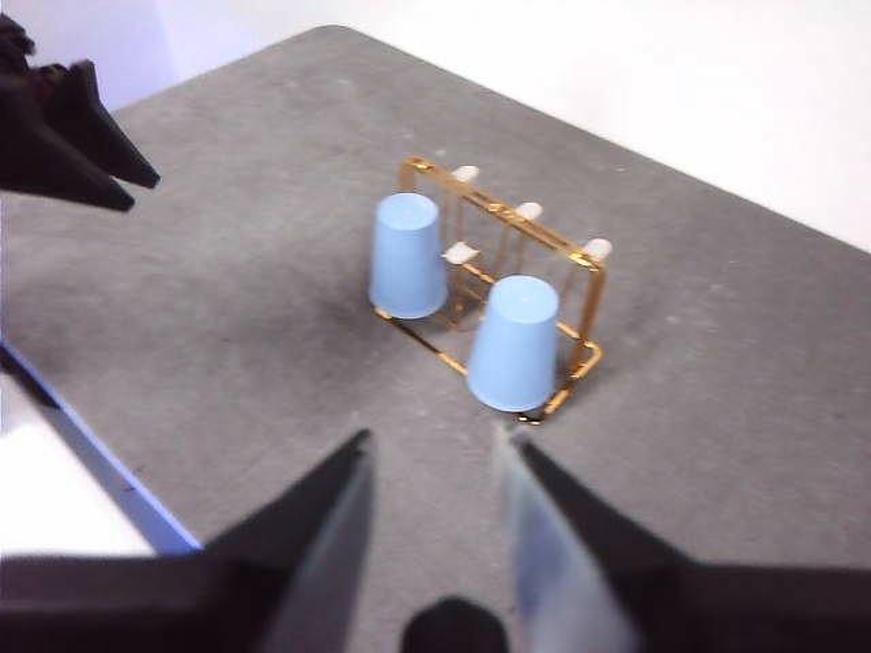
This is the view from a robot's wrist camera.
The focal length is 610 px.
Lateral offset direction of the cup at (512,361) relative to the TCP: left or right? Right
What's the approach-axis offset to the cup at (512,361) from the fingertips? Approximately 35.4 centimeters
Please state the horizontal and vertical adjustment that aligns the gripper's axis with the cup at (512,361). 5.6 centimeters to the right, 14.3 centimeters down
